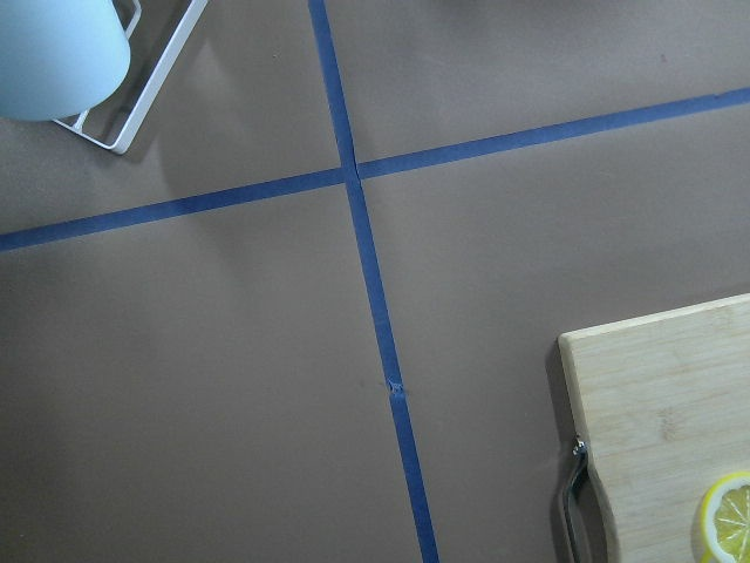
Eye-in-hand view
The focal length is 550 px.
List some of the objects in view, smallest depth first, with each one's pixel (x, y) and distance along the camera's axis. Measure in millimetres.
light blue cup: [59, 58]; 208 mm
white wire rack: [117, 142]; 320 mm
yellow lemon slice: [725, 506]; 321 mm
wooden cutting board: [660, 401]; 322 mm

